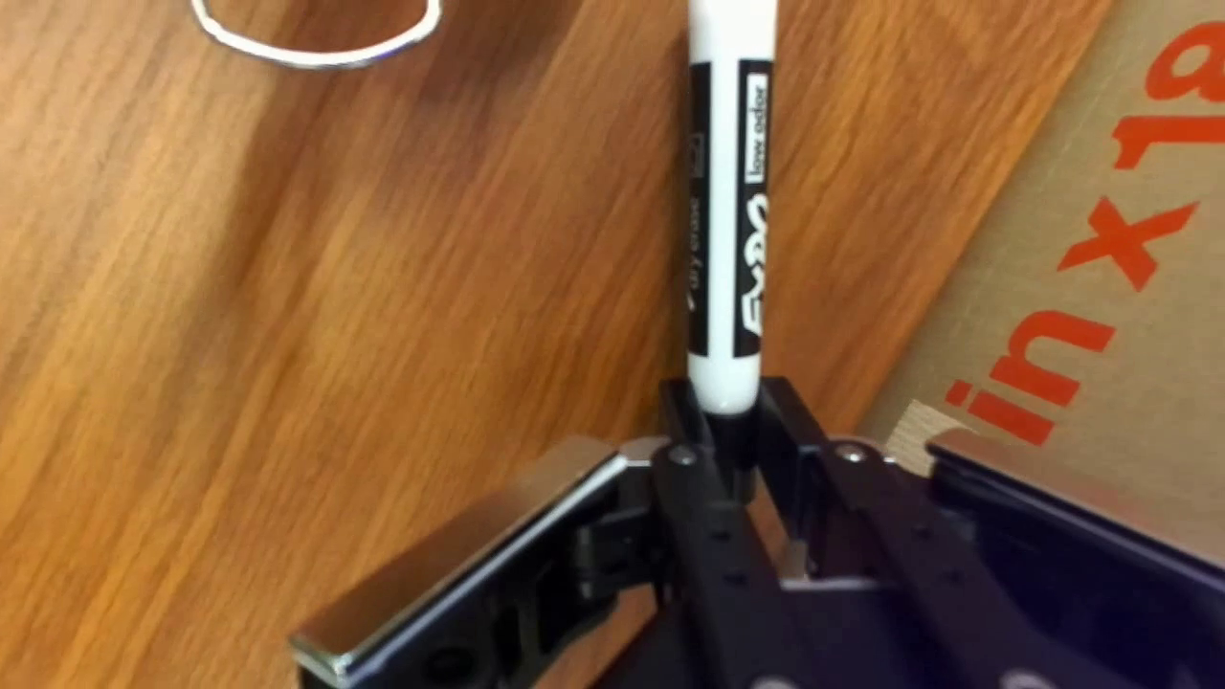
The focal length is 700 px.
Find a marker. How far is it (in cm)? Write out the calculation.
Position in the image: (729, 242)
Edges: (689, 208), (767, 208)
Apparent span = 767 - 689 = 78 px
Actual span ≈ 1.6 cm
Distance = focal length × actual span / apparent span = 700 × 1.6 / 78 = 14.4 cm
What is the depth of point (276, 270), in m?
0.156
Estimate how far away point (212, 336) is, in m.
0.157
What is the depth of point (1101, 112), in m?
0.184
